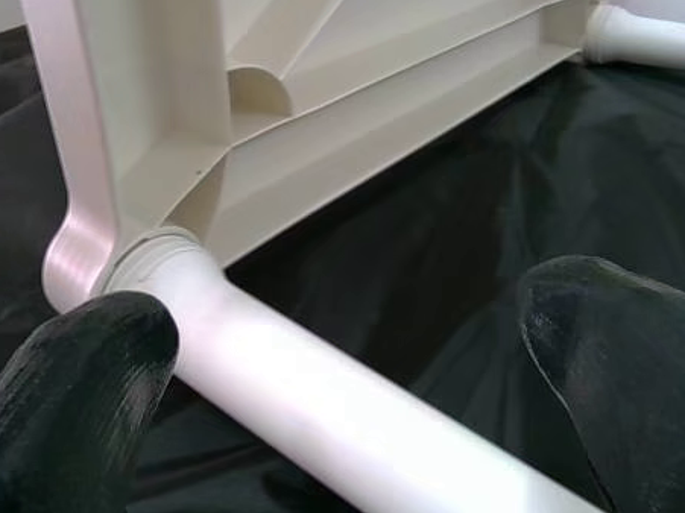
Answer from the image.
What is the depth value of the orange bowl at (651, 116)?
Not visible.
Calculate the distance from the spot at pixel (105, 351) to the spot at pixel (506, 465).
13.0 cm.
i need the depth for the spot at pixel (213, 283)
21.5 cm.
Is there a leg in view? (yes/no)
Yes.
